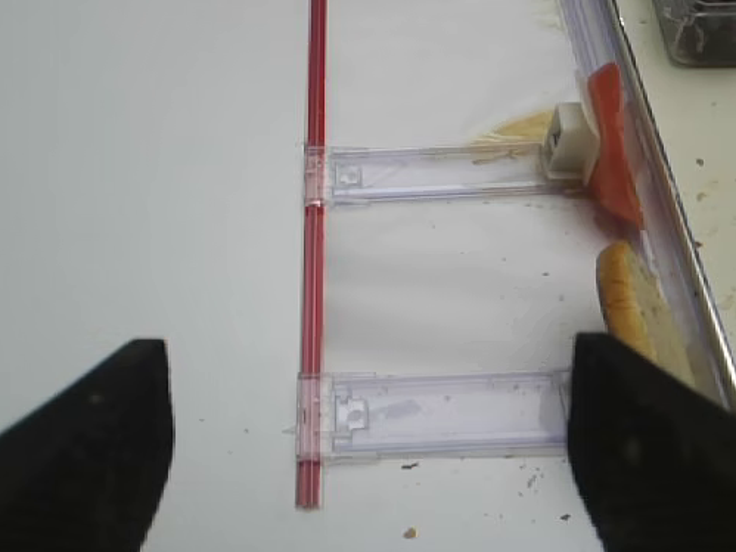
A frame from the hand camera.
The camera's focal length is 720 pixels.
Is the red strip at <316, 210> on the gripper's line, within 3 cm? Answer in JSON. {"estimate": false}
fingertips to the red strip at <316, 210>, forward component along the gripper's axis only? I need it in cm. Answer in JSON. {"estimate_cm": 25.3}
